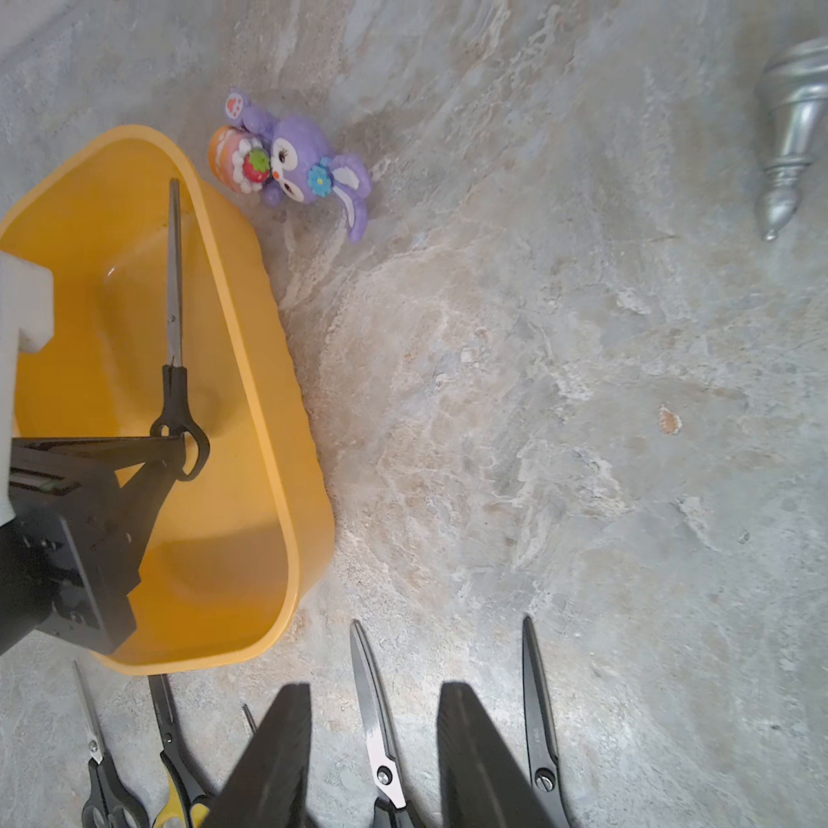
How big is the sideways gap from the hand to the yellow box at (298, 444), and which way?
4.2 cm to the left
End effector frame, image vertical: up or down toward the purple toy rabbit at (304, 165)?
up
At which pixel can you see the silver ornament, and how far away, in cm?
(807, 114), 16.6 cm
